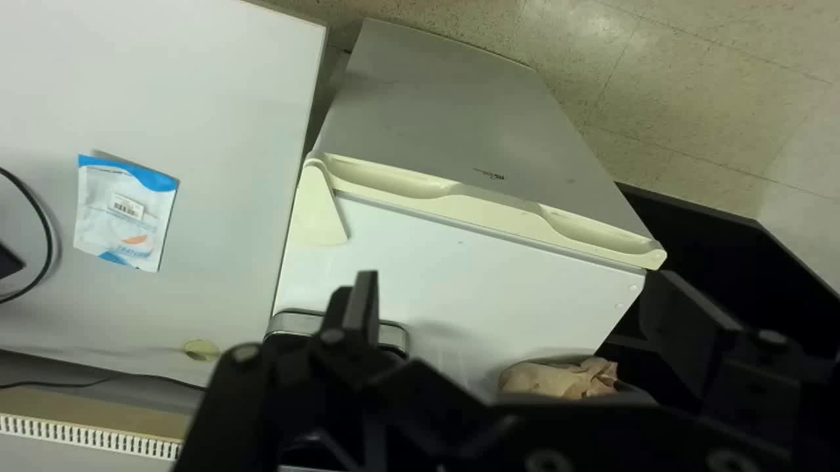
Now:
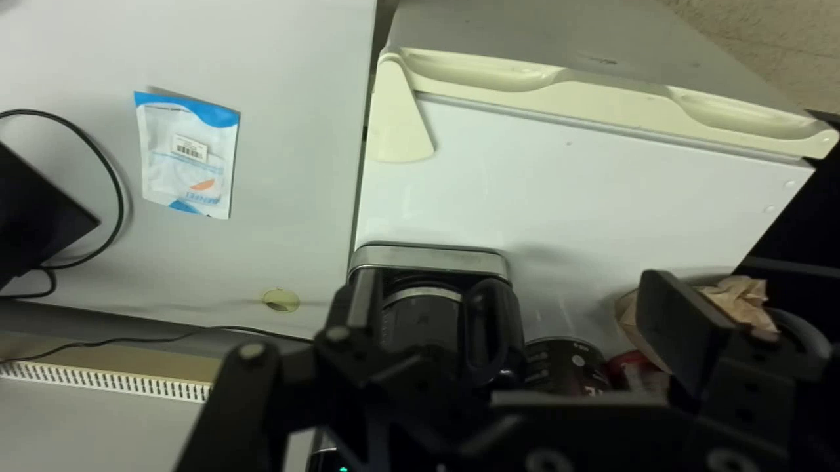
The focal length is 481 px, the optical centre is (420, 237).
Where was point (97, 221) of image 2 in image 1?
[22, 265]
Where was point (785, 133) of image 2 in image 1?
[628, 248]
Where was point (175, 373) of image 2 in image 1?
[88, 420]
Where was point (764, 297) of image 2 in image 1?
[614, 378]
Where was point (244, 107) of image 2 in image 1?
[184, 176]
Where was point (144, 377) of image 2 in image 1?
[57, 423]
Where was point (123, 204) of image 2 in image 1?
[52, 251]
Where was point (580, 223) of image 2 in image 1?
[471, 306]
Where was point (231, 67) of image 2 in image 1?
[175, 141]
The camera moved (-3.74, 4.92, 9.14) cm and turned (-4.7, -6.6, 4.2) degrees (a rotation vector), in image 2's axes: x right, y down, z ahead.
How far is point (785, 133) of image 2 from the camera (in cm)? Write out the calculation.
Match in image 1: (628, 248)
Lens distortion: small
Corrected for the turn = (628, 248) rotated by (4.7, 6.6, -4.2) degrees = (697, 190)
Parallax in x = 697 - 785 = -88 px
Pixels from centre = 697 - 420 = 277 px
Depth = (focal length * move right - pixels from centre * move ahead) / parallax = (481 * (-3.74) - 277 * 9.14) / (-88) = (-1798.94 - 2531.78) / (-88) = -4330.72 / (-88) = 49.2 cm
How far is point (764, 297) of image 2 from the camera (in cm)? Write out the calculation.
Match in image 1: (614, 378)
Lens distortion: small
Corrected for the turn = (614, 378) rotated by (4.7, 6.6, -4.2) degrees = (686, 326)
Parallax in x = 686 - 764 = -78 px
Pixels from centre = 686 - 420 = 266 px
Depth = (focal length * move right - pixels from centre * move ahead) / parallax = (481 * (-3.74) - 266 * 9.14) / (-78) = (-1798.94 - 2431.24) / (-78) = -4230.18 / (-78) = 54.2 cm
